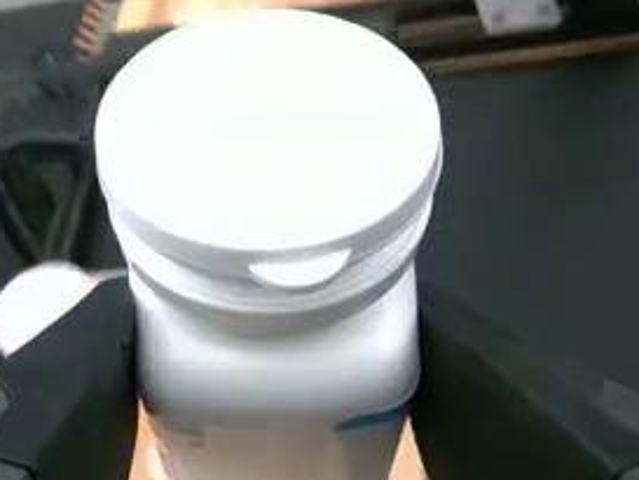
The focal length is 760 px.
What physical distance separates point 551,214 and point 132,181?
41.0 centimetres

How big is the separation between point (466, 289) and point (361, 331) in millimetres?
352

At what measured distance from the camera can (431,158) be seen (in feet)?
0.257

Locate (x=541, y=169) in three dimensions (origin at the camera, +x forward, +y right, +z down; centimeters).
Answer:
(48.4, 13.2, -4.3)

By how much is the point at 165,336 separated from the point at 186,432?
15mm

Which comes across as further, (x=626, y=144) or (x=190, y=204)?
(x=626, y=144)

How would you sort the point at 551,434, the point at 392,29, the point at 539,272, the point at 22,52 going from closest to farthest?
1. the point at 551,434
2. the point at 539,272
3. the point at 392,29
4. the point at 22,52

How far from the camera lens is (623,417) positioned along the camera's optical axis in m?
0.072

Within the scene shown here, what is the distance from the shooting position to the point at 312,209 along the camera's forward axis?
0.075 m

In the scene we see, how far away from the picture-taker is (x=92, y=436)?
0.077 m

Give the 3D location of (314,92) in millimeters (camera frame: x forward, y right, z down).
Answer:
(83, -1, -16)

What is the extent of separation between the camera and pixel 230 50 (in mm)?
86

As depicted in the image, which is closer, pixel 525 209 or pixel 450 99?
pixel 525 209

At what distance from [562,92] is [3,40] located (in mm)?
2246

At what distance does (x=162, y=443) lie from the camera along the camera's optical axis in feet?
0.340

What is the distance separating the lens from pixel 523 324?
0.414m

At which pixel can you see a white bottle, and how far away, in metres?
(268,272), 0.073 metres

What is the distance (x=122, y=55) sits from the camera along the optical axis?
59.4cm
